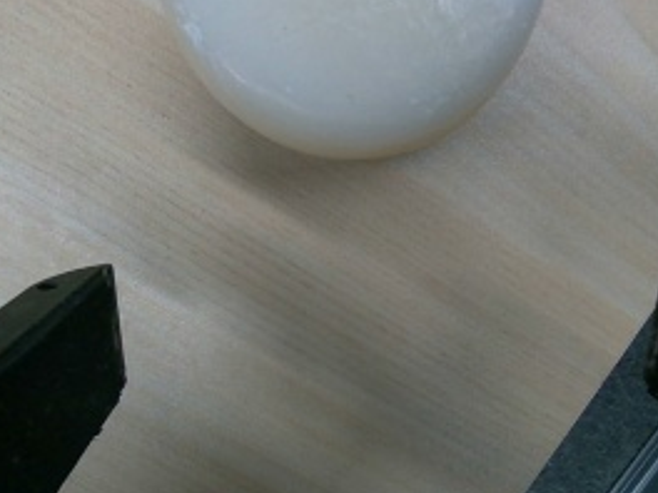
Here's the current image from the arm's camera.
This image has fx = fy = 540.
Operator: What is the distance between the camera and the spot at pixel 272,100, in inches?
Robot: 3.4 in
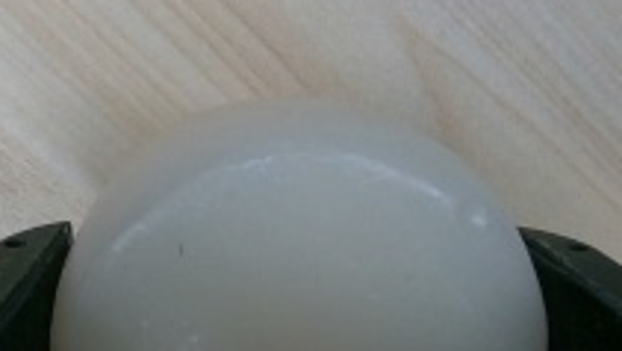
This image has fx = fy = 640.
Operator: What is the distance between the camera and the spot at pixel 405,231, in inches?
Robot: 3.0 in
